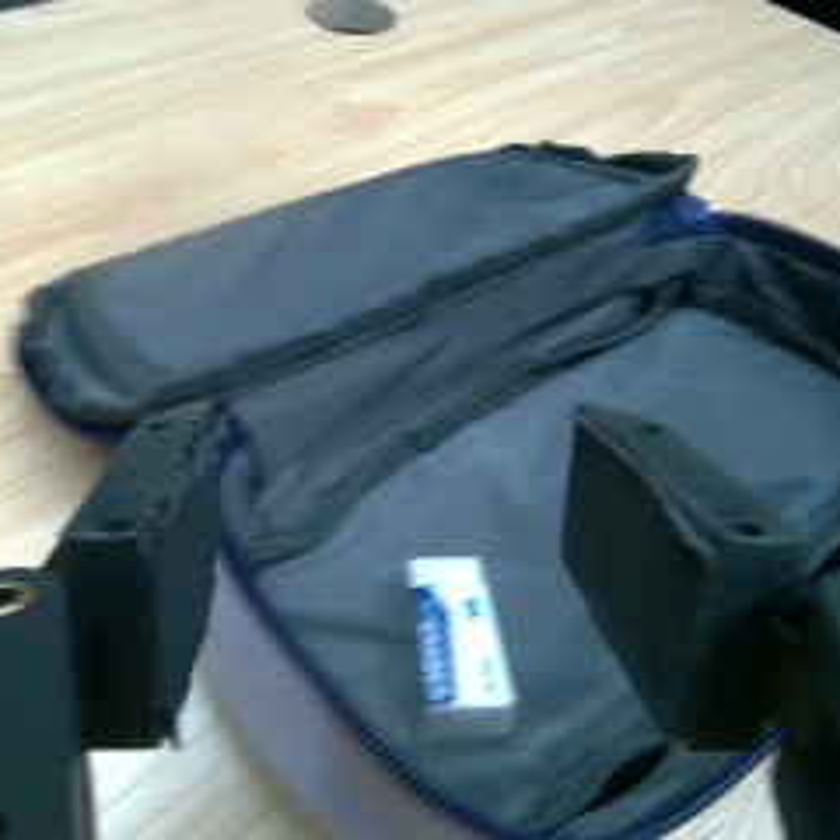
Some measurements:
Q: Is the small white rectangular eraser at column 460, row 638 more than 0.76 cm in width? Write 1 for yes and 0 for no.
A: 1
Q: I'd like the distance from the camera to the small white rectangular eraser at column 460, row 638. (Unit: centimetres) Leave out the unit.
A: 16.8
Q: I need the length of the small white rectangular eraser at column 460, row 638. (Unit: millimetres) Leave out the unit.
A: 40
